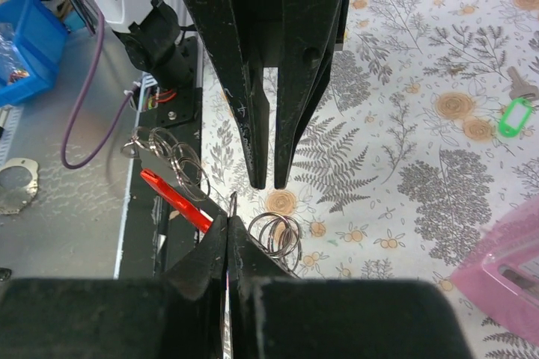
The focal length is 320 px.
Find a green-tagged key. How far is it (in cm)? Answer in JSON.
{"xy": [516, 115], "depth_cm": 34.8}
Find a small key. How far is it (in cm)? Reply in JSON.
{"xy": [523, 90], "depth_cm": 36.2}
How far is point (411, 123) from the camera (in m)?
0.396
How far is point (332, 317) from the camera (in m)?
0.031
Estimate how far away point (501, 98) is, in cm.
36.9
